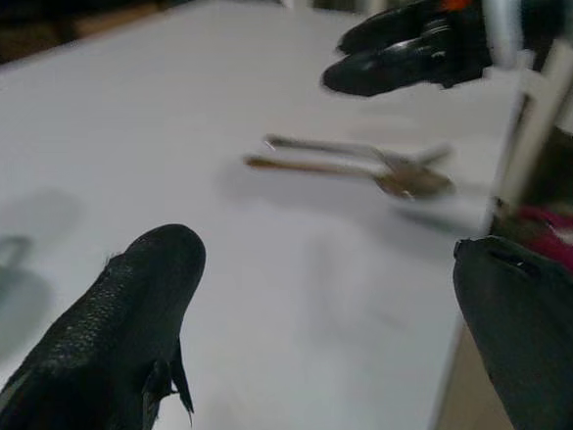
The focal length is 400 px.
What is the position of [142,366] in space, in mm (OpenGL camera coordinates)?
(-24, -26, -68)

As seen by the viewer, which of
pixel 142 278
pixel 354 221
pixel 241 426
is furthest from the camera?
pixel 354 221

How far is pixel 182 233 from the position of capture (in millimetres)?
95

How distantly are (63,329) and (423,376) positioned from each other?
21.4 centimetres

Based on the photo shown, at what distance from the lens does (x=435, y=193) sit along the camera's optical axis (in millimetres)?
345

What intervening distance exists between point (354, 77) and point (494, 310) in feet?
0.677

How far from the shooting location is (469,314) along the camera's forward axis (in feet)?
0.307

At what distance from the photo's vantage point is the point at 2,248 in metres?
0.305

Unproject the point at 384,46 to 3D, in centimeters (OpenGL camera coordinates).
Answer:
(6.1, 10.5, -24.5)

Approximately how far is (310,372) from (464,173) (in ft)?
0.810

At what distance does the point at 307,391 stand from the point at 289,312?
5.2 cm

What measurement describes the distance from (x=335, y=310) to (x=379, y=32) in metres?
0.180

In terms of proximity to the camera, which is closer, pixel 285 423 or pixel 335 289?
pixel 285 423

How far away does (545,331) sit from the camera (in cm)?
6.8

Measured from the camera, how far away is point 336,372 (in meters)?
0.229

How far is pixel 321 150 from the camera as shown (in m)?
0.399

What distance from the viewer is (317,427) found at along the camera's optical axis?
207mm

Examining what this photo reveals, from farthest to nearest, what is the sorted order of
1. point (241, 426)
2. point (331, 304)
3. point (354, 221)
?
point (354, 221)
point (331, 304)
point (241, 426)

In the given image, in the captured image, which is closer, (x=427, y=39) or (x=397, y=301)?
(x=427, y=39)

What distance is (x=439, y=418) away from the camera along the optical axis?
0.211 meters

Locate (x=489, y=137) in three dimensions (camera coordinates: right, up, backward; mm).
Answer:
(216, 83, -419)

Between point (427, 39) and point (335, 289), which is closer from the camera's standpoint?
point (427, 39)
